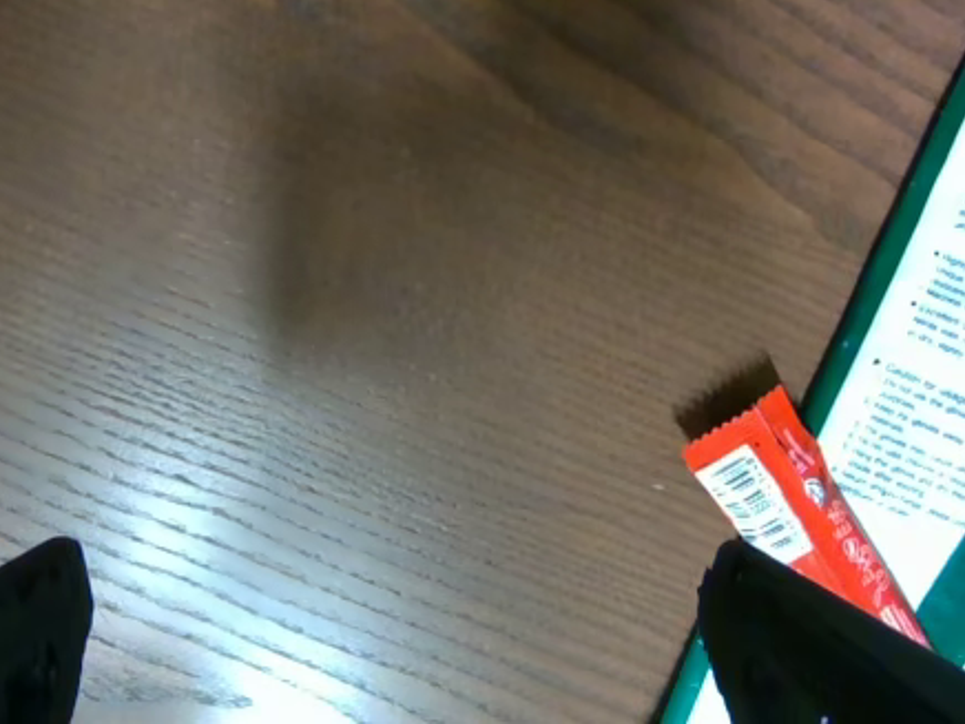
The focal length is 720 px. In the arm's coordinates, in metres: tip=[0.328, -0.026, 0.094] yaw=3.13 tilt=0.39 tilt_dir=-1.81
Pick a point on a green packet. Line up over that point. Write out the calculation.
Green packet: at (948, 406)
Where the gripper would land: (353, 420)
Offset right in the picture ≈ 0.162 m
Offset up in the picture ≈ 0.006 m
Picture right, in the arm's axes = (cos(yaw), sin(yaw)) = (cos(3.13), sin(3.13)) = (-1.000, 0.012)
Picture up, in the arm's axes = (-sin(yaw), cos(yaw)) = (-0.012, -1.000)
Move = offset right * picture right + offset up * picture up = 0.162 * (-1.000, 0.012) + 0.006 * (-0.012, -1.000) = (-0.162, -0.004) m
New position = tip + move = (0.328, -0.026) + (-0.162, -0.004) = (0.166, -0.030) m
Length of the move = sqrt((-0.162)^2 + (-0.004)^2) = 0.162 m
Lined up to begin with (within 0.02 m)? 0.162 >= 0.02, so no
